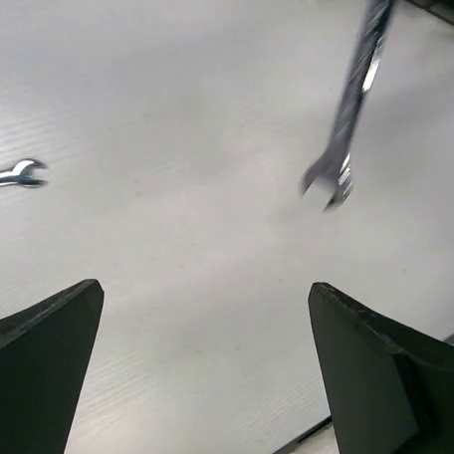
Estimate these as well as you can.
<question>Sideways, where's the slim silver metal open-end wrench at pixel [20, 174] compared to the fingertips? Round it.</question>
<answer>left 14 centimeters</answer>
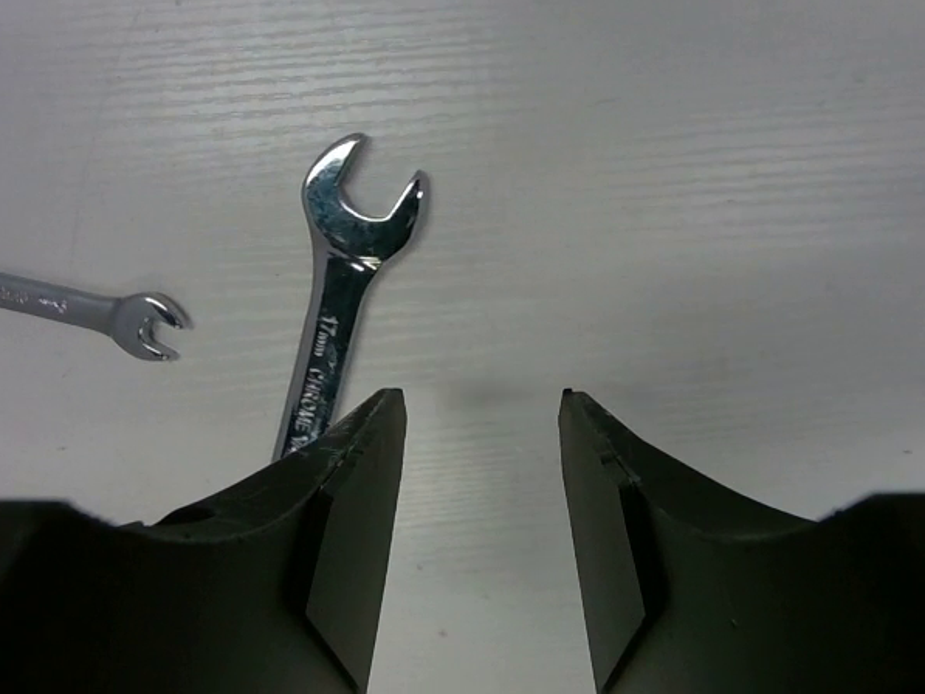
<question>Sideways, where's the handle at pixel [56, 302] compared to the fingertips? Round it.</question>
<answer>left 13 centimeters</answer>
